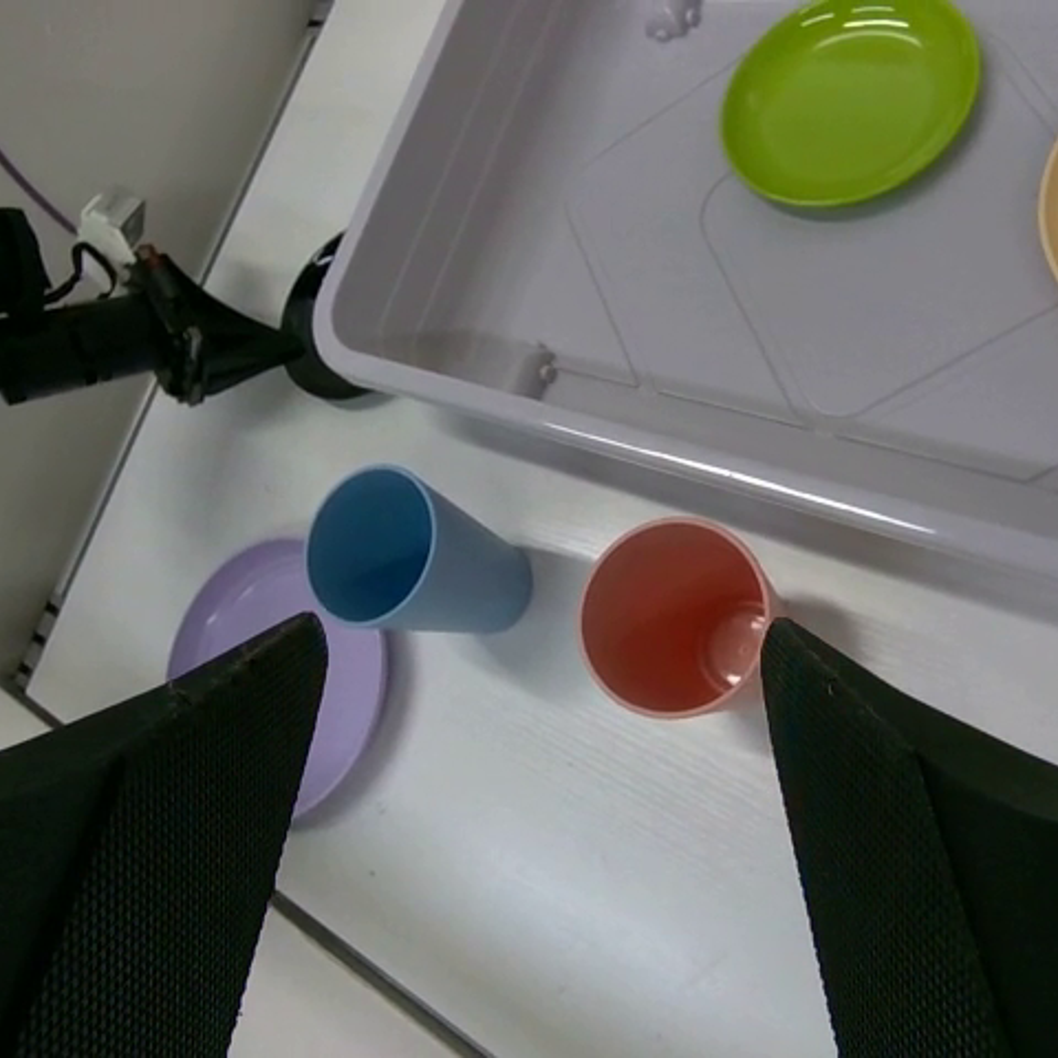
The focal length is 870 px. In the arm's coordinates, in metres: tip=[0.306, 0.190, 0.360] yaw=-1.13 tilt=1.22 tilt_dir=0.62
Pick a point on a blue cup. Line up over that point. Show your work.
Blue cup: pixel (395, 560)
Where the gripper would land: (863, 743)
Offset right in the image ≈ -0.253 m
Offset up in the image ≈ 0.111 m
Image right, in the arm's axes = (cos(yaw), sin(yaw)) = (cos(-1.13), sin(-1.13)) = (0.427, -0.904)
Image up, in the arm's axes = (-sin(yaw), cos(yaw)) = (0.904, 0.427)
Move = offset right × image right + offset up × image up = -0.253 × (0.427, -0.904) + 0.111 × (0.904, 0.427) = (-0.008, 0.276) m
New position = tip + move = (0.306, 0.190) + (-0.008, 0.276) = (0.298, 0.466) m
Length of the move = √((-0.008)² + 0.276²) = 0.276 m
Lined up to begin with (within 0.02 m)? 0.276 ≥ 0.02, so no
